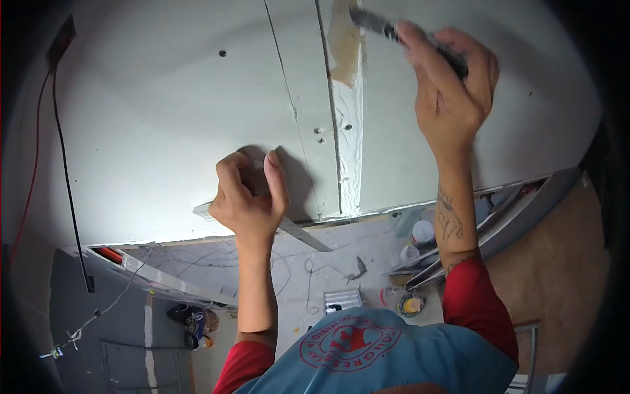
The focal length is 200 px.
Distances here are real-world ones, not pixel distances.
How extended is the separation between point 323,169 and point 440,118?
0.523ft

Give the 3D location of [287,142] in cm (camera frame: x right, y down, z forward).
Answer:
(-2.3, -6.9, 22.1)

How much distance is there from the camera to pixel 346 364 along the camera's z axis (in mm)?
220

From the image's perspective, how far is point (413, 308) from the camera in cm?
154.0

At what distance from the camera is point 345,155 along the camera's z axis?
9.88 inches

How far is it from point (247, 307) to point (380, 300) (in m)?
2.37

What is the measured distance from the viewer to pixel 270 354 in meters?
0.30

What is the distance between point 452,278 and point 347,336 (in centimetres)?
21.3

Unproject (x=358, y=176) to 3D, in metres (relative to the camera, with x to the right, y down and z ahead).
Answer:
(0.072, -0.040, 0.287)

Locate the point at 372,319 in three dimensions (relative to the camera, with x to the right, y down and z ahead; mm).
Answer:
(146, 265, 391)

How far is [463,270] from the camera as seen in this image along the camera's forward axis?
0.797 feet

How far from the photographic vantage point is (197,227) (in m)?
0.40

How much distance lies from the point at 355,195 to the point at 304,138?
0.15 m

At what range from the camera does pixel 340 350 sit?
0.856 feet

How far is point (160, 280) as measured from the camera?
986 mm

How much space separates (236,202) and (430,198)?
1.103 feet

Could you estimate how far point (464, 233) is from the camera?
0.25m
